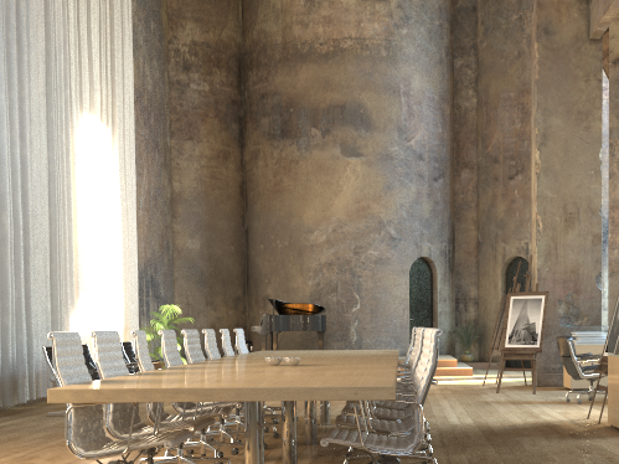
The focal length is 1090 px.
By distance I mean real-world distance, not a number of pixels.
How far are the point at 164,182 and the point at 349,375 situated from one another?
18894 millimetres

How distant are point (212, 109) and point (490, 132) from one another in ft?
21.2

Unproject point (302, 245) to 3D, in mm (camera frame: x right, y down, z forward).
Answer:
(-155, 313, 24998)

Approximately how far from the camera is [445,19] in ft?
86.5

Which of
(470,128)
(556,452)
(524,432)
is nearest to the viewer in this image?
(556,452)

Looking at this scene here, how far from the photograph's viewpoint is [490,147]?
25936mm

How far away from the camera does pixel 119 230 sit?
64.7 ft

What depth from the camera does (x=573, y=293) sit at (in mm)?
17836

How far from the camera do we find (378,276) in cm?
2468

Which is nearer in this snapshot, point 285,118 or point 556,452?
point 556,452

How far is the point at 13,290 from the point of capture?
14.4m

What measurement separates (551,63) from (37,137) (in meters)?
8.18

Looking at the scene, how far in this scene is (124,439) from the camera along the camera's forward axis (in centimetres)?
625

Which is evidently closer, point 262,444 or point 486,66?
point 262,444

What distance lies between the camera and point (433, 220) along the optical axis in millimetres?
25492

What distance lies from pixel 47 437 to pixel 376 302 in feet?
48.0

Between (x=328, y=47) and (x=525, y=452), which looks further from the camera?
(x=328, y=47)

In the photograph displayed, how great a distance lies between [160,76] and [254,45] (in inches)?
106

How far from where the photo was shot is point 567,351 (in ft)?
45.3

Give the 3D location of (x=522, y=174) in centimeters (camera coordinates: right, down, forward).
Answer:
(488, -132, 2506)

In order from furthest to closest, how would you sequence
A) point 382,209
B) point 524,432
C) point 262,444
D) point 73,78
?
1. point 382,209
2. point 73,78
3. point 524,432
4. point 262,444

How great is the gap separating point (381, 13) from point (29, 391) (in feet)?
44.6

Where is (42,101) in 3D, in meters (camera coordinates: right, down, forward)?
(-3.67, -1.76, 16.07)
